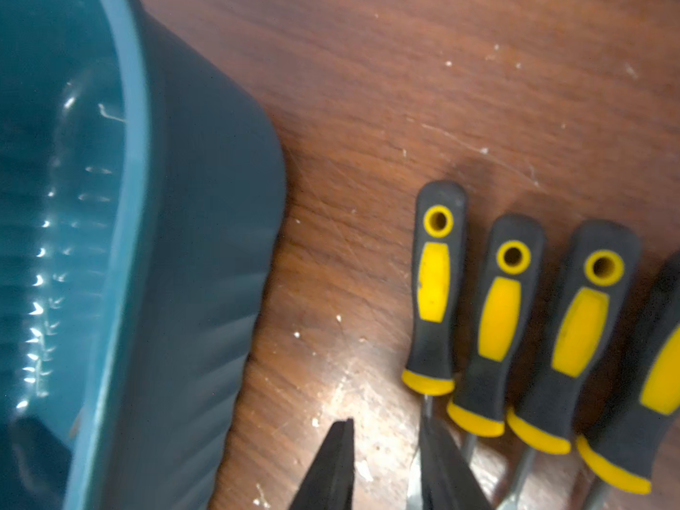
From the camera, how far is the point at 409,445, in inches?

Estimated at 5 in.

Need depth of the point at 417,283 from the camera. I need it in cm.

Approximately 10 cm.

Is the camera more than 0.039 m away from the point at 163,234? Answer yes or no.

yes

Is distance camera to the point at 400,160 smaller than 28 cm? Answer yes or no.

yes

